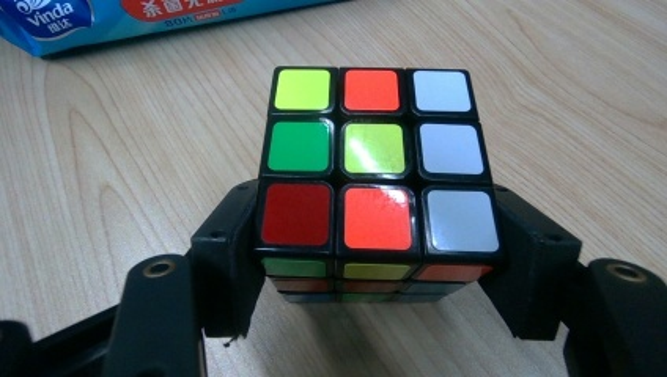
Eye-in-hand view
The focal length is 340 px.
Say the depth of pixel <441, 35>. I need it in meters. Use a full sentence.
The distance from the camera to pixel <441, 35> is 0.183m.
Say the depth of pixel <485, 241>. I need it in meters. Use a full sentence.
The distance from the camera to pixel <485, 241> is 0.066m.
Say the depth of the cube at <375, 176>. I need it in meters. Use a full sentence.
The distance from the camera to the cube at <375, 176> is 0.071m.
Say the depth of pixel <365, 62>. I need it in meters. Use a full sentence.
The distance from the camera to pixel <365, 62> is 0.174m.
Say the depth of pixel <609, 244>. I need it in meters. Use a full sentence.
The distance from the camera to pixel <609, 244> is 0.130m.
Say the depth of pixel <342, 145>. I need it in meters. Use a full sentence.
The distance from the camera to pixel <342, 145> is 0.075m.
